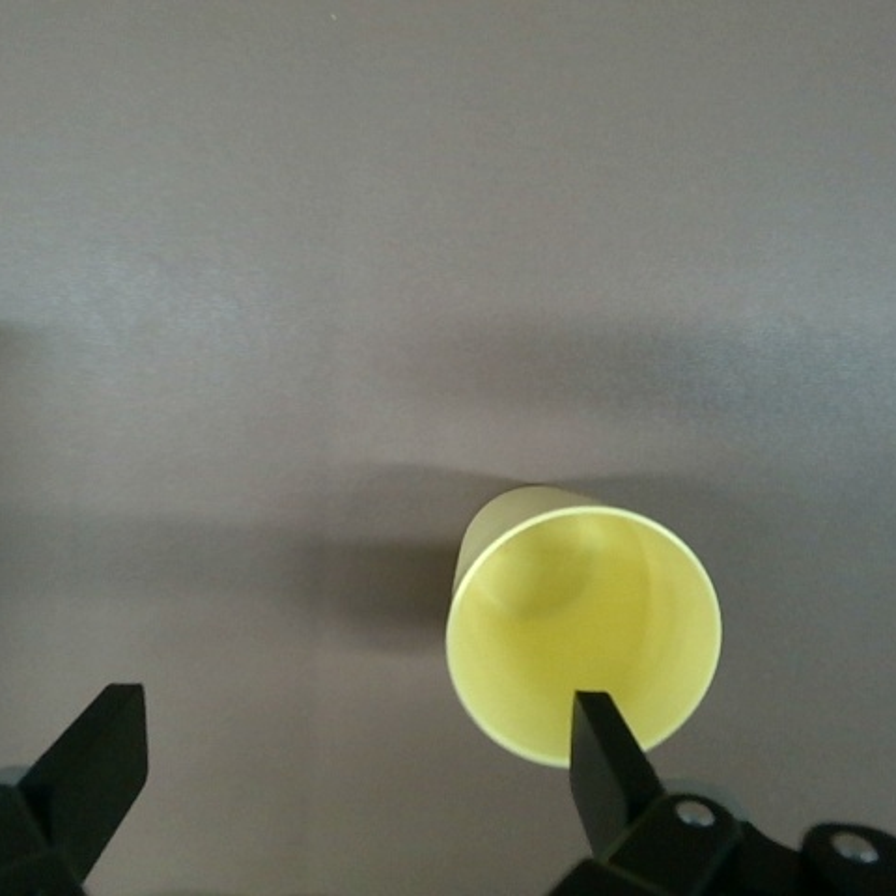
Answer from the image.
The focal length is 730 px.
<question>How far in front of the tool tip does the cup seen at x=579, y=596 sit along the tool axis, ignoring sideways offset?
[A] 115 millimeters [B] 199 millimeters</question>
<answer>A</answer>
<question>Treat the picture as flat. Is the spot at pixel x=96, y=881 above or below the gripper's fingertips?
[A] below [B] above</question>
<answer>A</answer>
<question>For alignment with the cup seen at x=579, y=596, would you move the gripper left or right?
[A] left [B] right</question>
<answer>B</answer>
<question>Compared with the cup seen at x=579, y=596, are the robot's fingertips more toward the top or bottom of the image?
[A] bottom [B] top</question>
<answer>A</answer>
